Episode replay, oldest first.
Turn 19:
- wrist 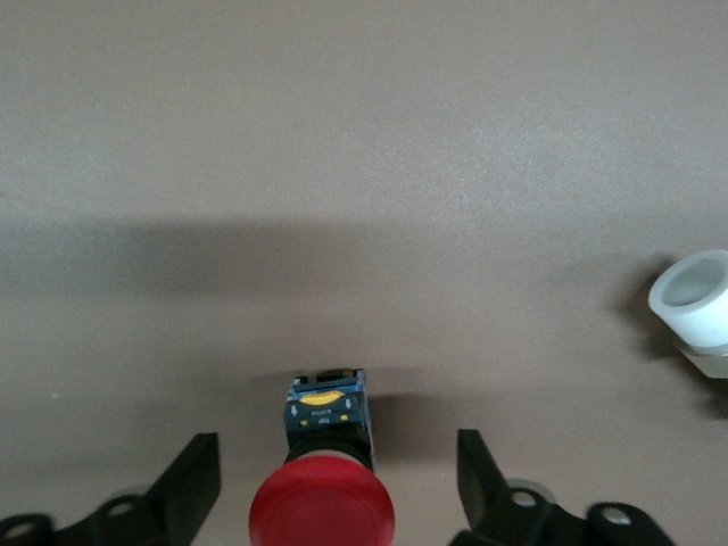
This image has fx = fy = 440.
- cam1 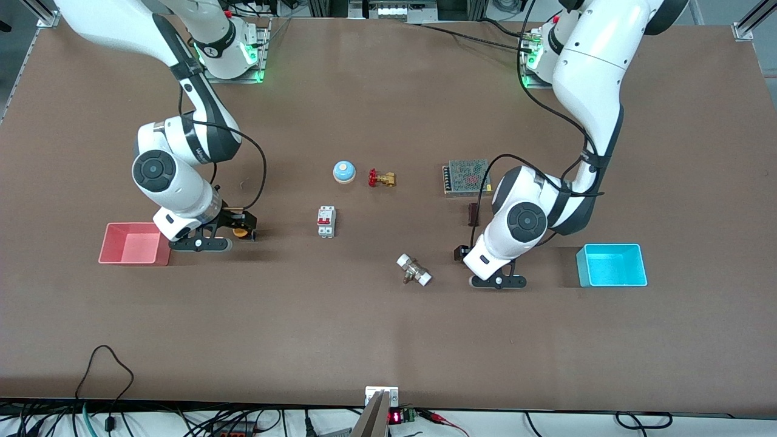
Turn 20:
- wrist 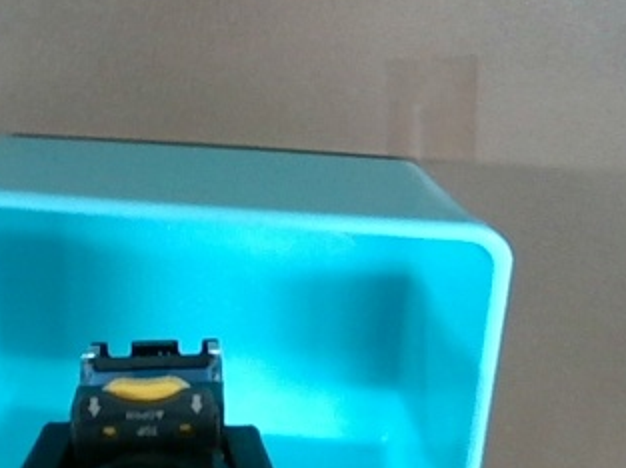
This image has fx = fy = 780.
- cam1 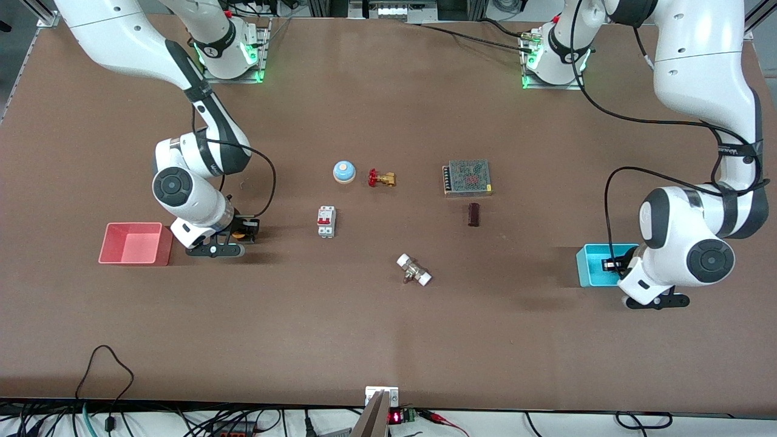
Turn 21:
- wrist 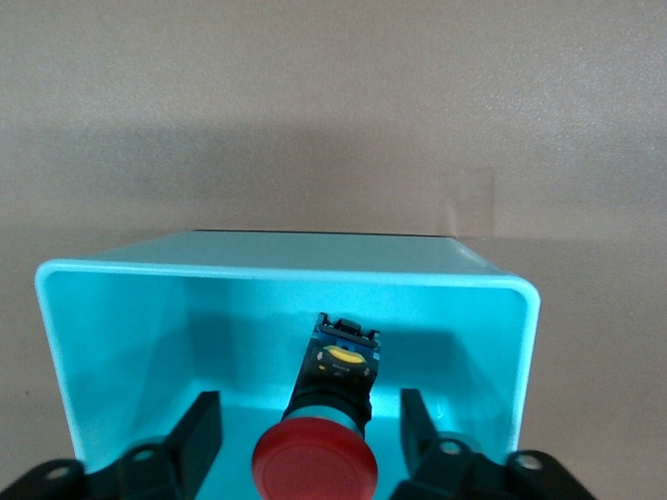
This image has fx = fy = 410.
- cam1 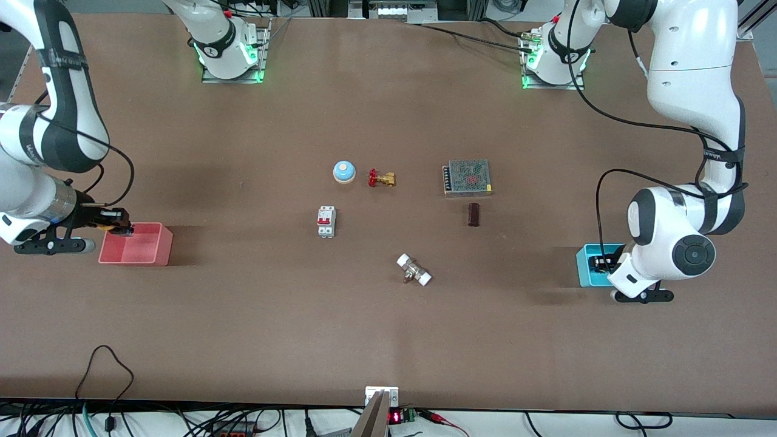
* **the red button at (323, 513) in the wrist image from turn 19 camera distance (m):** 0.115
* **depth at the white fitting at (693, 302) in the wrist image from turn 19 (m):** 0.160
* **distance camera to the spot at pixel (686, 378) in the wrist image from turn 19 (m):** 0.199
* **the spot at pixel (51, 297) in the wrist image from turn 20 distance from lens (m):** 0.237
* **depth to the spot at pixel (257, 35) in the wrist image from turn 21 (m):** 0.160
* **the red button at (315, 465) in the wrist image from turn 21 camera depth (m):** 0.116
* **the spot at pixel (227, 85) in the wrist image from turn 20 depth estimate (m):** 0.213
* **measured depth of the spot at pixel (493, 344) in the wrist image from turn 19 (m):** 0.192
